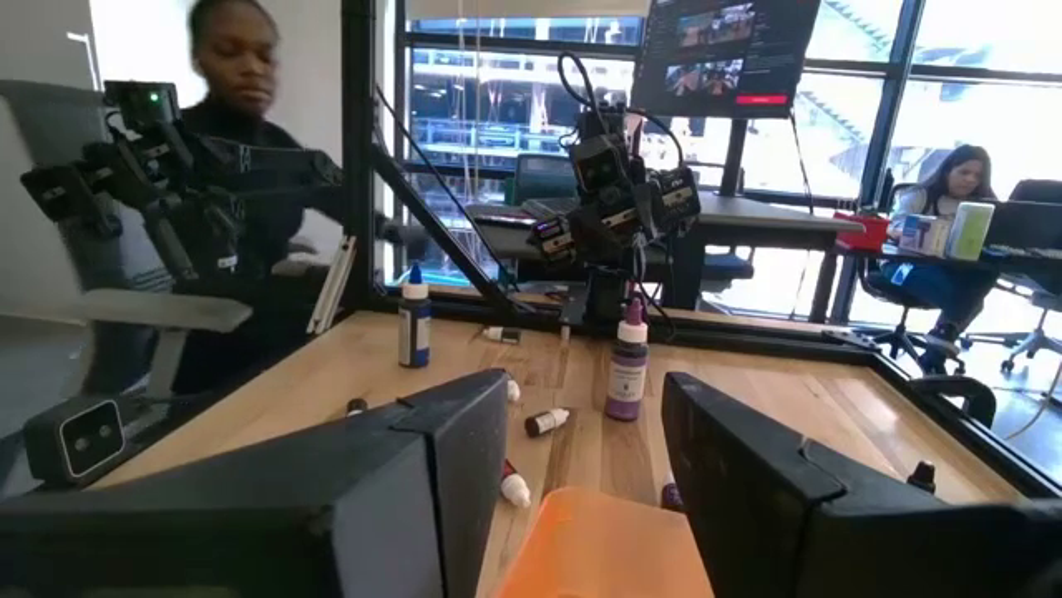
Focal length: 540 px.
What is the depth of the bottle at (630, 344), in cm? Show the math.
Physical size: about 12.1 cm
Endpoints: (622, 419), (636, 297)
Size in the image = sqrt((636 - 622)^2 + (419 - 297)^2) = 123 px
Distance from the camera = focal length * physical size / size in the image = 540 * 12.1 / 123 = 53.1 cm
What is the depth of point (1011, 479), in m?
0.476
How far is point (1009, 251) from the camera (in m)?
2.192
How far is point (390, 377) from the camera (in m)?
0.583
